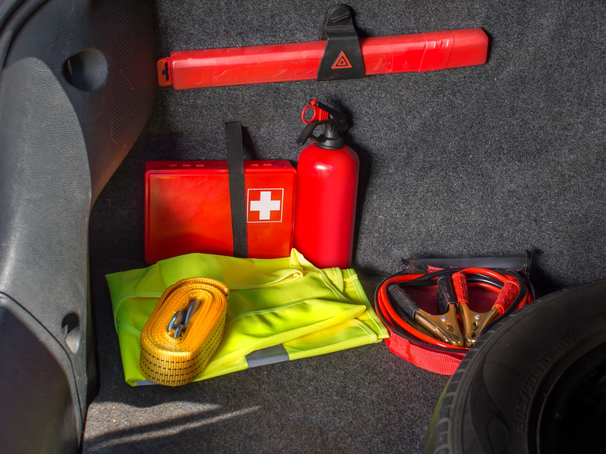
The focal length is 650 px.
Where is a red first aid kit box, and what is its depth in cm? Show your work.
Location: (209, 208)
Endpoints: (145, 210), (293, 206)
Span in pixels = √((293 − 145)² + (210 − 206)²) = 148 px
Real span ≈ 25.1 cm
Depth = focal length × real span ÷ span in pixels = 650 × 25.1 ÷ 148 = 110.2 cm
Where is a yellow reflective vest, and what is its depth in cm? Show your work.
Location: (255, 308)
Endpoints: (113, 306), (375, 315)
Span in pixels = √((375 − 113)² + (315 − 306)²) = 262 px
Real span ≈ 41.2 cm
Depth = focal length × real span ÷ span in pixels = 650 × 41.2 ÷ 262 = 102.2 cm
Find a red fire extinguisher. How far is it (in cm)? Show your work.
Location: (325, 190)
Endpoints: (323, 104), (326, 267)
Span in pixels = √((326 − 323)² + (267 − 104)²) = 163 px
Real span ≈ 27.1 cm
Depth = focal length × real span ÷ span in pixels = 650 × 27.1 ÷ 163 = 108.1 cm
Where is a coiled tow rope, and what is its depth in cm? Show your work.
Location: (183, 331)
Endpoints: (157, 383), (211, 279)
Span in pixels = √((211 − 157)² + (383 − 279)²) = 117 px
Real span ≈ 16.1 cm
Depth = focal length × real span ÷ span in pixels = 650 × 16.1 ÷ 117 = 89.4 cm
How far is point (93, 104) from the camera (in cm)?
88.1
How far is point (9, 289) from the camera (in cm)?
76.8
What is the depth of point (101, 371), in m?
0.931
